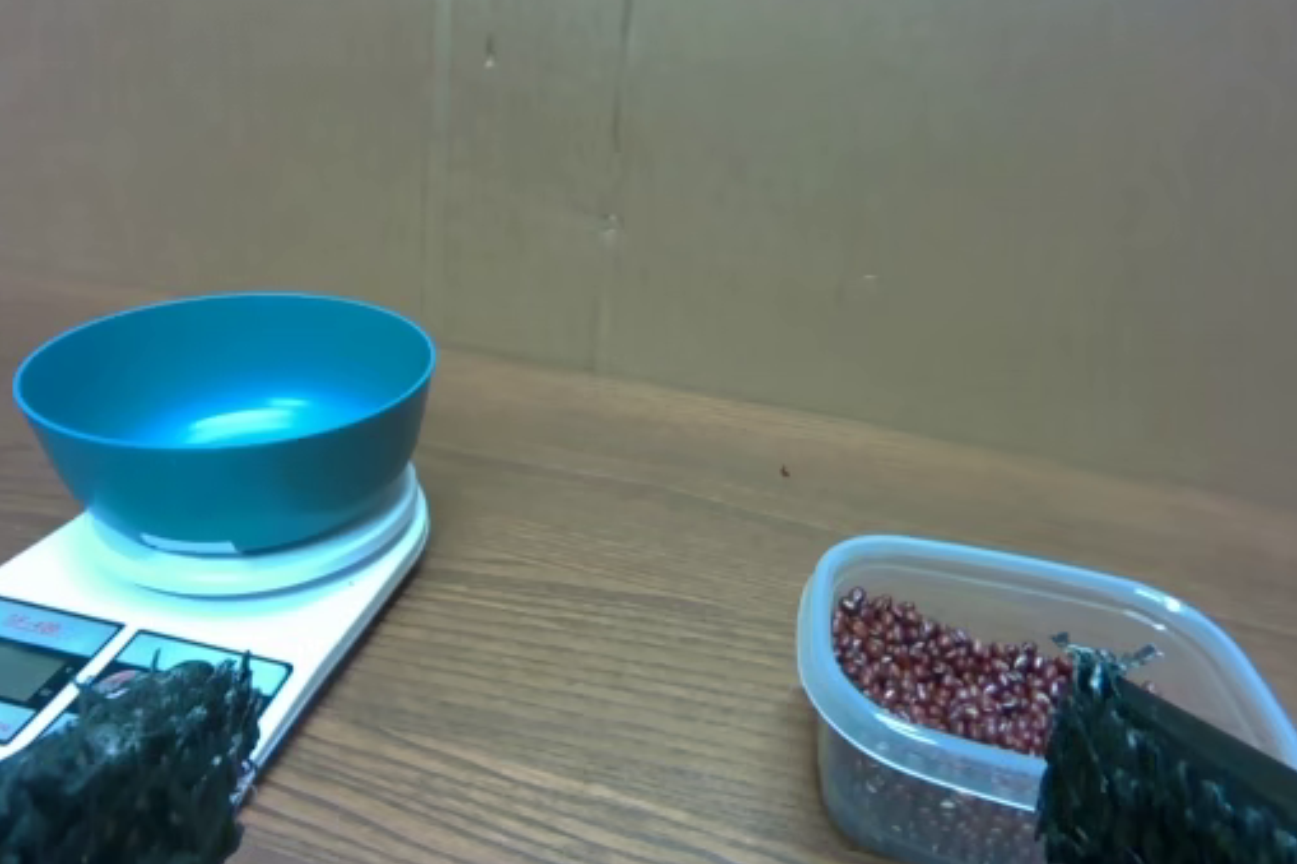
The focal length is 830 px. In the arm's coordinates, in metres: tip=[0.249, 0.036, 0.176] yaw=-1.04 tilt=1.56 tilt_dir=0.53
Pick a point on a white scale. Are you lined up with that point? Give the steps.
White scale: pixel (95, 610)
Going straight down, the gripper lands: below the picture
Error right in the picture ≈ -0.208 m
Error up in the picture ≈ 0.187 m
Picture right, in the arm's axes = (cos(yaw), sin(yaw)) = (cos(-1.04), sin(-1.04)) = (0.506, -0.862)
Picture up, in the arm's axes = (-sin(yaw), cos(yaw)) = (0.862, 0.506)
Move = error right × picture right + error up × picture up = -0.208 × (0.506, -0.862) + 0.187 × (0.862, 0.506) = (0.056, 0.274) m
New position = tip + move = (0.249, 0.036) + (0.056, 0.274) = (0.305, 0.310) m
Distance to move = √(0.056² + 0.274²) = 0.280 m
Lined up (within 0.02 m)? 0.280 ≥ 0.02, so no
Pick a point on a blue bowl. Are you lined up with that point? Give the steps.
Blue bowl: pixel (225, 406)
Going straight down, the gripper lands: below the picture
Error right in the picture ≈ -0.214 m
Error up in the picture ≈ 0.315 m
Picture right, in the arm's axes = (cos(yaw), sin(yaw)) = (cos(-1.04), sin(-1.04)) = (0.506, -0.862)
Picture up, in the arm's axes = (-sin(yaw), cos(yaw)) = (0.862, 0.506)
Move = error right × picture right + error up × picture up = -0.214 × (0.506, -0.862) + 0.315 × (0.862, 0.506) = (0.163, 0.344) m
New position = tip + move = (0.249, 0.036) + (0.163, 0.344) = (0.412, 0.380) m
Distance to move = √(0.163² + 0.344²) = 0.381 m
Lined up (within 0.02 m)? 0.381 ≥ 0.02, so no
